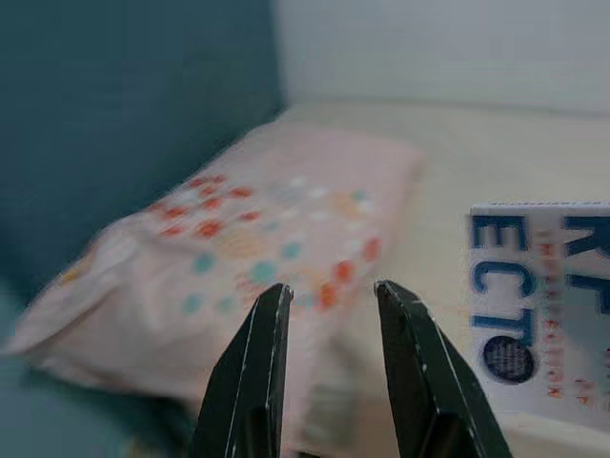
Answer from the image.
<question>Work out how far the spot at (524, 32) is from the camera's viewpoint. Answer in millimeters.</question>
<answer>Approximately 909 mm.</answer>
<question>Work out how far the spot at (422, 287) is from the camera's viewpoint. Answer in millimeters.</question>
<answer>Approximately 585 mm.</answer>
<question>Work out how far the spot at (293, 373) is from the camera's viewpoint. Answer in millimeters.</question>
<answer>Approximately 430 mm.</answer>
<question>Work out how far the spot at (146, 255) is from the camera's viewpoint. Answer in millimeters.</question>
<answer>Approximately 485 mm.</answer>
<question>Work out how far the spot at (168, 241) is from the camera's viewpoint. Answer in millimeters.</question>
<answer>Approximately 492 mm.</answer>
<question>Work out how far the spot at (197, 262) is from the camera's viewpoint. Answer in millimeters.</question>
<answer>Approximately 468 mm.</answer>
